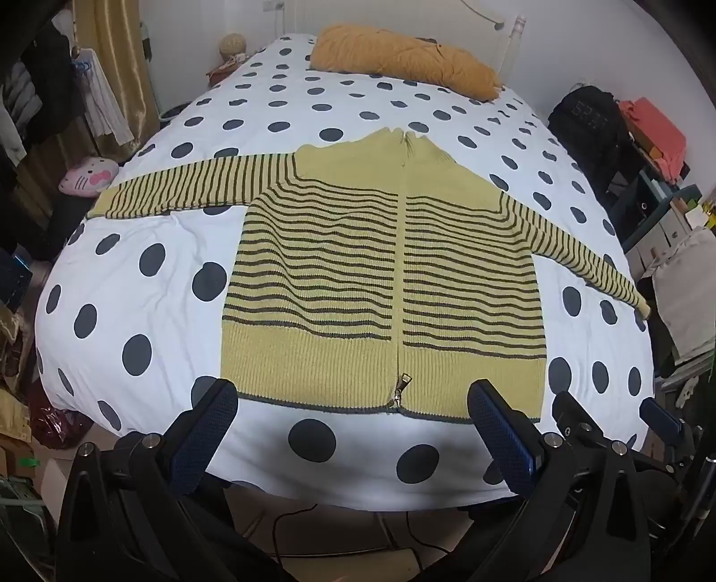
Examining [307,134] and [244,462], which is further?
[307,134]

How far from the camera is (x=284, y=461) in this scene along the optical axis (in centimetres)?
30.1

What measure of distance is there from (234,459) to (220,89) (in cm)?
114.7

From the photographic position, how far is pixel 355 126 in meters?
0.629

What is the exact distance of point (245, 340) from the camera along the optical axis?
34.5 cm

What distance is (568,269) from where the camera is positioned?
0.466 meters

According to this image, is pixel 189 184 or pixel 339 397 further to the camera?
pixel 189 184

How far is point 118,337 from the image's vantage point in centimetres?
32.0

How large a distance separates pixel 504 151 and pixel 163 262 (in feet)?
3.045

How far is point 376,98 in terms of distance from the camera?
2.442 feet

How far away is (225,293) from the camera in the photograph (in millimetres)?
379

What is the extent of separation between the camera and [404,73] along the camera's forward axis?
86.3cm

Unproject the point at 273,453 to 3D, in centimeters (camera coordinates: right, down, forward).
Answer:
(-9.9, 19.3, 30.2)

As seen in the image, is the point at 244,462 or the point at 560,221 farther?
the point at 560,221

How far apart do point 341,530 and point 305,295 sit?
28.11 inches

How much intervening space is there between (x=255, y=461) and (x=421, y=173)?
0.596 meters

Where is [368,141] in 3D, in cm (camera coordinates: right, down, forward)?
(3.8, -37.4, 57.5)
